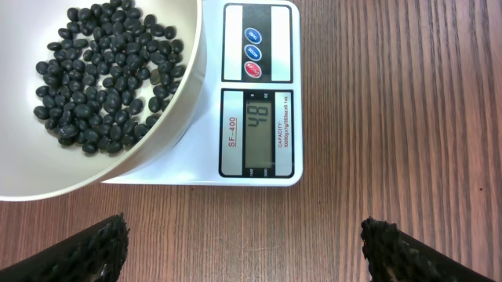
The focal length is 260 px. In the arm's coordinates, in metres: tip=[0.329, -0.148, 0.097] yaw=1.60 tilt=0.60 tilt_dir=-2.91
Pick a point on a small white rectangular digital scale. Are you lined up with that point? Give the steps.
Small white rectangular digital scale: pixel (238, 149)
Going straight down, the gripper lands at: (268, 202)
Error right in the picture ≈ -0.022 m
Error up in the picture ≈ 0.041 m
Picture right, in the arm's axes = (cos(yaw), sin(yaw)) = (cos(1.60), sin(1.60)) = (-0.029, 1.000)
Picture up, in the arm's axes = (-sin(yaw), cos(yaw)) = (-1.000, -0.029)
Move = error right × picture right + error up × picture up = -0.022 × (-0.029, 1.000) + 0.041 × (-1.000, -0.029) = (-0.040, -0.023) m
New position = tip + move = (0.329, -0.148) + (-0.040, -0.023) = (0.289, -0.171) m
Length of the move = √((-0.040)² + (-0.023)²) = 0.046 m
Lined up (within 0.02 m)? 0.046 ≥ 0.02, so no
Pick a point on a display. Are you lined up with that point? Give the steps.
Display: pixel (259, 108)
Going straight down, the gripper lands at: (268, 202)
Error right in the picture ≈ -0.007 m
Error up in the picture ≈ 0.072 m
Picture right, in the arm's axes = (cos(yaw), sin(yaw)) = (cos(1.60), sin(1.60)) = (-0.029, 1.000)
Picture up, in the arm's axes = (-sin(yaw), cos(yaw)) = (-1.000, -0.029)
Move = error right × picture right + error up × picture up = -0.007 × (-0.029, 1.000) + 0.072 × (-1.000, -0.029) = (-0.072, -0.009) m
New position = tip + move = (0.329, -0.148) + (-0.072, -0.009) = (0.257, -0.157) m
Length of the move = √((-0.072)² + (-0.009)²) = 0.073 m
Lined up (within 0.02 m)? 0.073 ≥ 0.02, so no
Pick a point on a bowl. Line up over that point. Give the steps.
Bowl: pixel (45, 169)
Going straight down, the gripper lands at: (268, 202)
Error right in the picture ≈ -0.137 m
Error up in the picture ≈ 0.023 m
Picture right, in the arm's axes = (cos(yaw), sin(yaw)) = (cos(1.60), sin(1.60)) = (-0.029, 1.000)
Picture up, in the arm's axes = (-sin(yaw), cos(yaw)) = (-1.000, -0.029)
Move = error right × picture right + error up × picture up = -0.137 × (-0.029, 1.000) + 0.023 × (-1.000, -0.029) = (-0.019, -0.138) m
New position = tip + move = (0.329, -0.148) + (-0.019, -0.138) = (0.310, -0.286) m
Length of the move = √((-0.019)² + (-0.138)²) = 0.139 m
Lined up before moving (within 0.02 m)? 0.139 ≥ 0.02, so no
